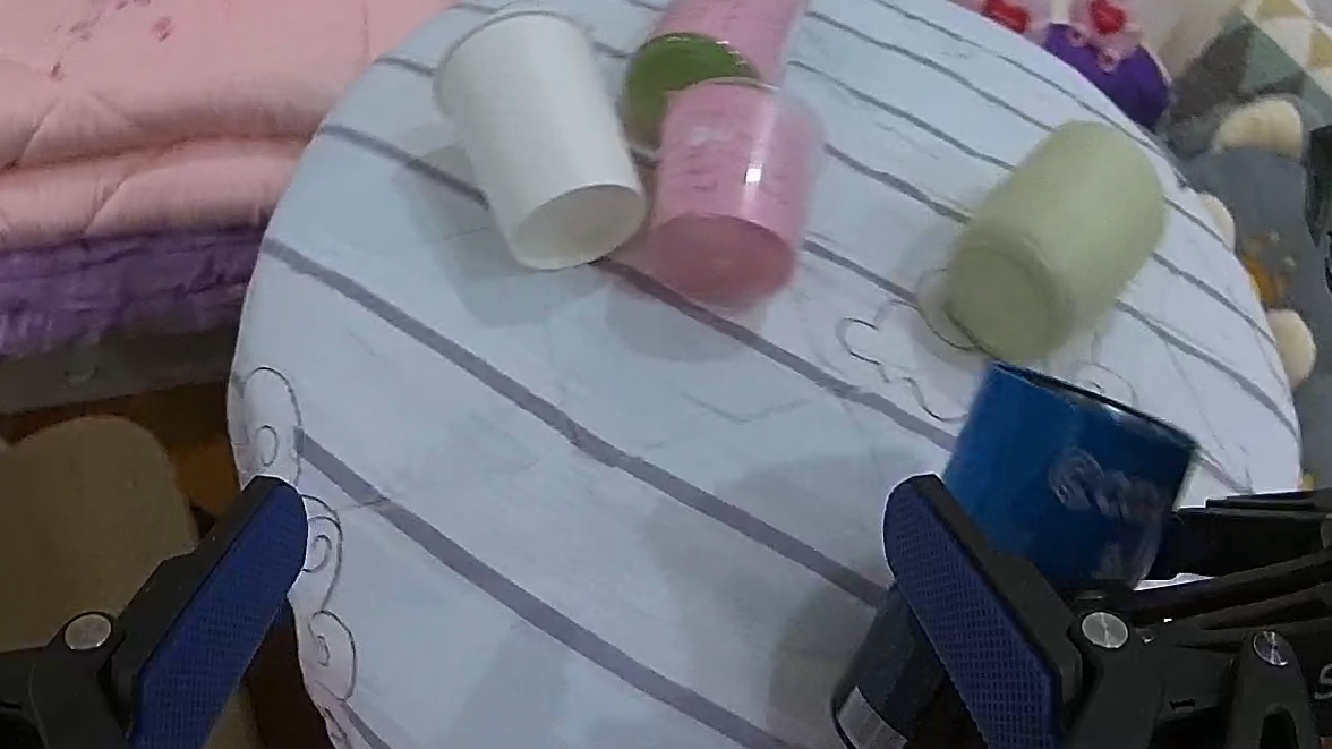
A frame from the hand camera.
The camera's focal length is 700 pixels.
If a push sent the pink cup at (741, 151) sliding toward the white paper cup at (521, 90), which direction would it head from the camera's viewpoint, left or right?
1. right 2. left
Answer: 2
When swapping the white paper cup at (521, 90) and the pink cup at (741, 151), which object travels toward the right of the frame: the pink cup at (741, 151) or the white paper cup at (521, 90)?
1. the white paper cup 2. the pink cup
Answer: 1
